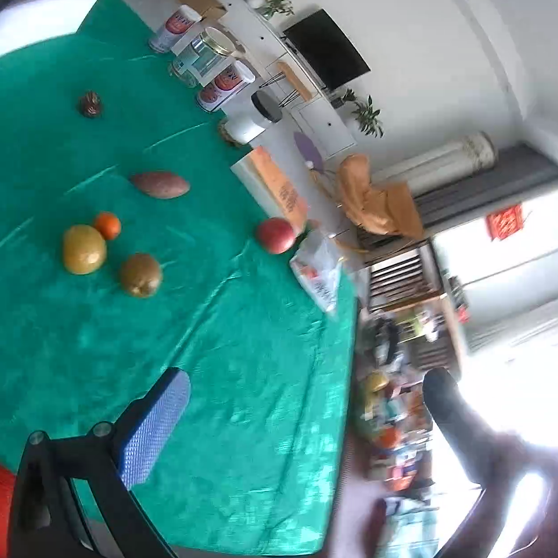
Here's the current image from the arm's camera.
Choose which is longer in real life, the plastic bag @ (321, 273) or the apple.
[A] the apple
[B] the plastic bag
B

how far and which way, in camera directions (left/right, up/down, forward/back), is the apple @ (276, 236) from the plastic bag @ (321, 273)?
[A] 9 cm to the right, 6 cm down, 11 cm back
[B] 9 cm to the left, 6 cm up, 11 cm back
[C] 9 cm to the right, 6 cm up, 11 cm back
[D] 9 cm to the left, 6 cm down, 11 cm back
B

